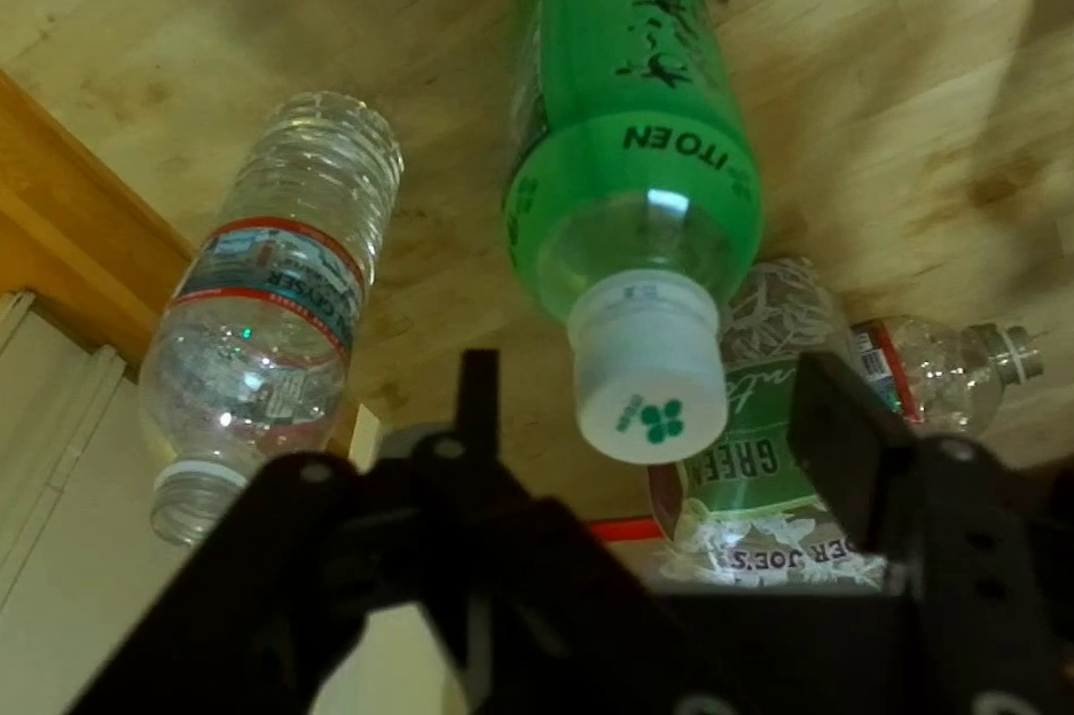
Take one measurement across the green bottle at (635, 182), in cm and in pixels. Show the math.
Physical size ≈ 6.0 cm
Endpoints: (505, 223), (749, 148)
Size in the image = √((749 − 505)² + (223 − 148)²) = 255 px
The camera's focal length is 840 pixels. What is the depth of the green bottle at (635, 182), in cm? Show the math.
Distance = focal length × physical size ÷ size in the image = 840 × 6.0 ÷ 255 = 19.8 cm
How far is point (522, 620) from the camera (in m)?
0.087
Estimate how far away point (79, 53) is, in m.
0.350
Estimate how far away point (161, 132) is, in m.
0.373
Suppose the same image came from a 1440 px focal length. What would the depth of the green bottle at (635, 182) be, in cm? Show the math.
Distance = focal length × physical size ÷ size in the image = 1440 × 6.0 ÷ 255 = 33.9 cm
